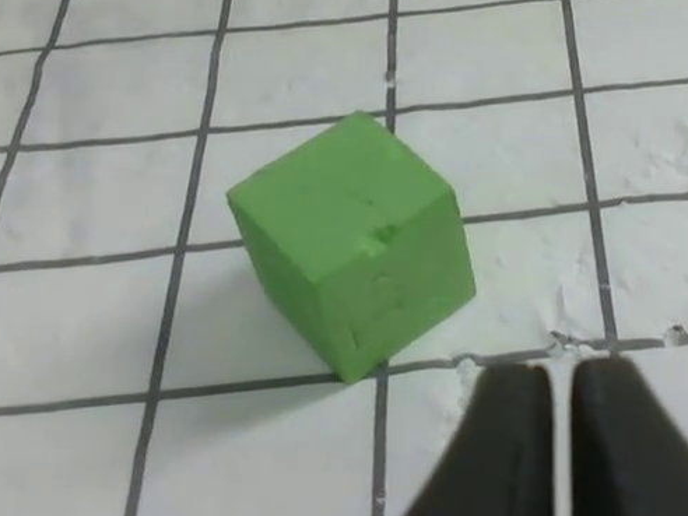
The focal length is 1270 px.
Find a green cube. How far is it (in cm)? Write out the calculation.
Location: (348, 221)
Endpoints: (295, 150), (423, 332)
Apparent size = sqrt((423 - 295)^2 + (332 - 150)^2) = 223 px
Real size ≈ 4.7 cm
Distance from the camera = focal length * real size / apparent size = 1270 * 4.7 / 223 = 26.8 cm
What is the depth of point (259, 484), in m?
0.251
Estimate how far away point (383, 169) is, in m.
0.259
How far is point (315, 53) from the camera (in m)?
0.349
